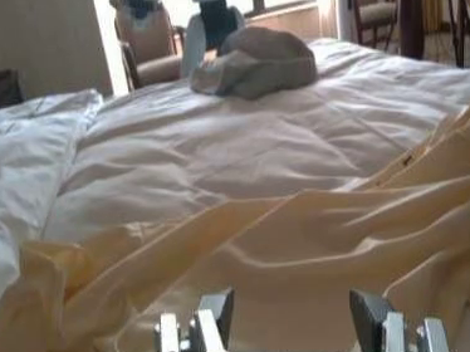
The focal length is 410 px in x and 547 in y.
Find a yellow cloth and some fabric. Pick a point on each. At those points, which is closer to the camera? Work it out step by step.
Yellow cloth: pixel (431, 238), depth ≈ 45.2 cm
Fabric: pixel (260, 62), depth ≈ 127.6 cm
Depths: 45.2 < 127.6
Closer to the camera: yellow cloth
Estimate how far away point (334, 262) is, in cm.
47.0
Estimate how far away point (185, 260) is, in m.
0.526
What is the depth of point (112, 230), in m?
0.578
